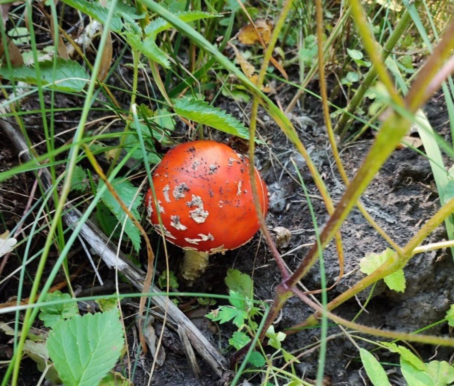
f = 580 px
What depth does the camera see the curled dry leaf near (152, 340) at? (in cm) roughly 44.7 cm
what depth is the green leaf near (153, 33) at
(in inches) roughly 14.5 in
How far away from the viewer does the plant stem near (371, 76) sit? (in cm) roughly 46.2 cm
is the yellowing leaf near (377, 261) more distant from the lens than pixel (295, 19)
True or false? false
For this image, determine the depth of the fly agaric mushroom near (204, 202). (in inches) roughly 16.4 in
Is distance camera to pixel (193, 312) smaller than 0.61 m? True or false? true
